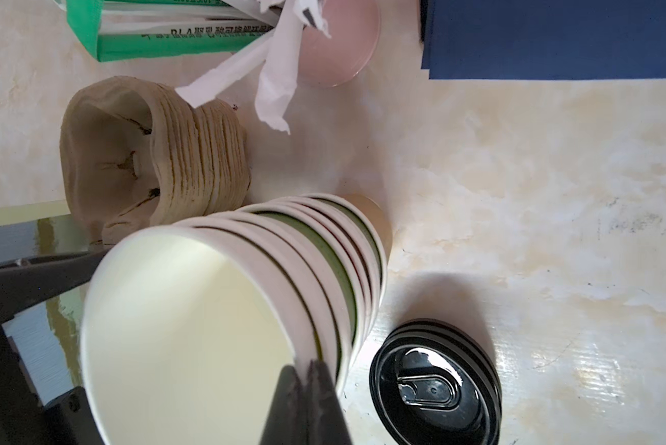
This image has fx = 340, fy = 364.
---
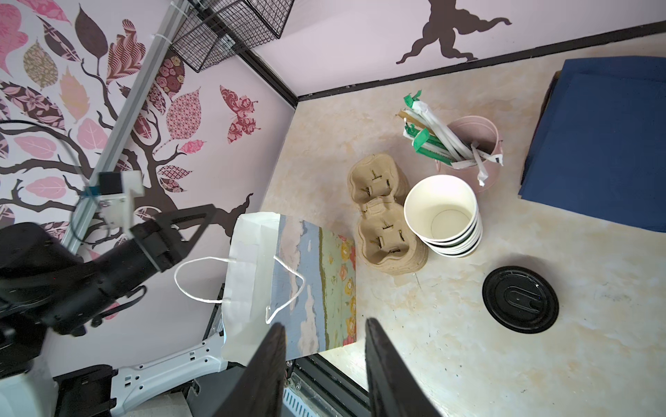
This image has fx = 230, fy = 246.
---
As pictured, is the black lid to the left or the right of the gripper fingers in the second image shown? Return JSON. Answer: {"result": "right"}
